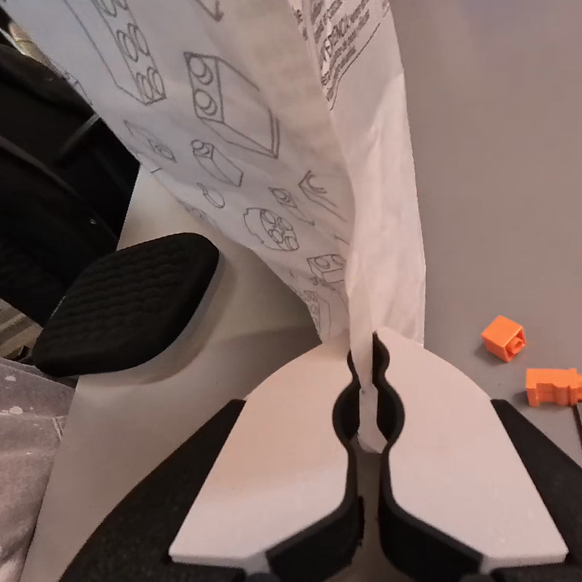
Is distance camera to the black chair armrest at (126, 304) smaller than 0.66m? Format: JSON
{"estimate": true}

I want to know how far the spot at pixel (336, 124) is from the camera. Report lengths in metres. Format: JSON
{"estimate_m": 0.10}

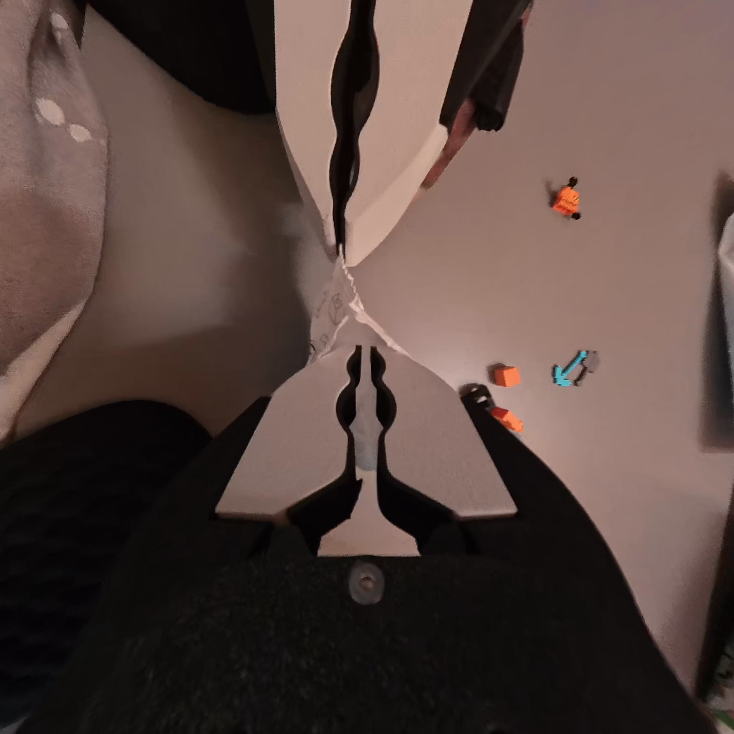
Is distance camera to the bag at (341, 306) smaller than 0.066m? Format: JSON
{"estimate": false}

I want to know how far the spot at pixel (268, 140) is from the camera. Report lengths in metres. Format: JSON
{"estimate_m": 0.18}

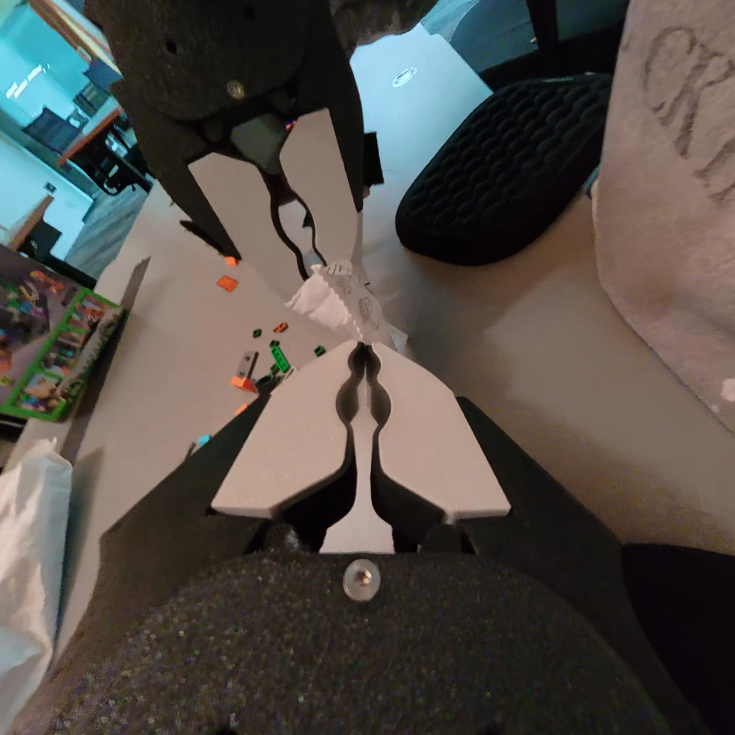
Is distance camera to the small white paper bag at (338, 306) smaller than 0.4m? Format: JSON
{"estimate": true}

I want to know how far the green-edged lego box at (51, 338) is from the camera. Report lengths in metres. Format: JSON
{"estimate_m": 0.42}

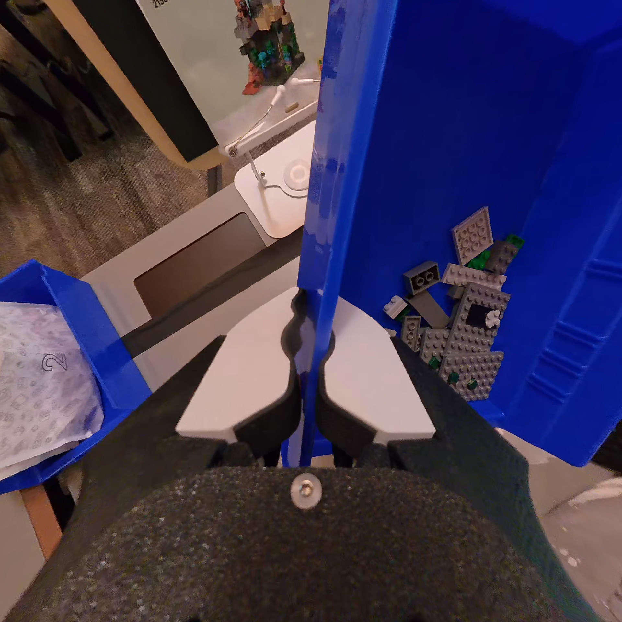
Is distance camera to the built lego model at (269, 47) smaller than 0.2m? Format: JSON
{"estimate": false}

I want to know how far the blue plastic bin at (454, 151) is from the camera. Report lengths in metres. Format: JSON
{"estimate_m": 0.17}

